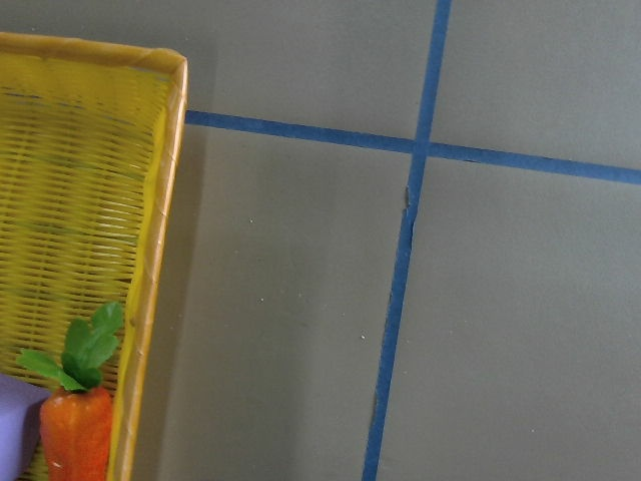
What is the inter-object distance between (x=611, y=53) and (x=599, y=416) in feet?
0.849

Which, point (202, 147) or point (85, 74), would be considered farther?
point (202, 147)

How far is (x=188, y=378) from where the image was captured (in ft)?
1.117

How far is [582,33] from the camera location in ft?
1.078

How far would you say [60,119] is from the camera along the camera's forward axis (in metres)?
0.335

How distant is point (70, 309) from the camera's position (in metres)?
0.335

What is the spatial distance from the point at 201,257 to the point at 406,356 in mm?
165

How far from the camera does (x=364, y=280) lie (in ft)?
1.103

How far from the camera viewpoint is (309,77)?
337 millimetres

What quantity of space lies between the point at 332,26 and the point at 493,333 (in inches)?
9.85

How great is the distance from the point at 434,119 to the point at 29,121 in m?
0.294

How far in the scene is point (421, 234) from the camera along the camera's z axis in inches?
13.17

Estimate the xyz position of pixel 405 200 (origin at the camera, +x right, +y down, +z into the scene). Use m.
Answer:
(0.060, -0.028, 0.335)

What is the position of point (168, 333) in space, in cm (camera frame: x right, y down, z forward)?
(-11.3, 6.9, 34.1)

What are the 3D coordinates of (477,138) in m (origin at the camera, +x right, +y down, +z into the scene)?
(0.112, -0.072, 0.332)

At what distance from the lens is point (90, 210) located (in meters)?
0.335

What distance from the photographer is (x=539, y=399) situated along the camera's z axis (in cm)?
33.2

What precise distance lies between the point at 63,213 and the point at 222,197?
115mm

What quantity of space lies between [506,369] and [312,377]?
13.9 cm

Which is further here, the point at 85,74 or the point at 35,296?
the point at 35,296
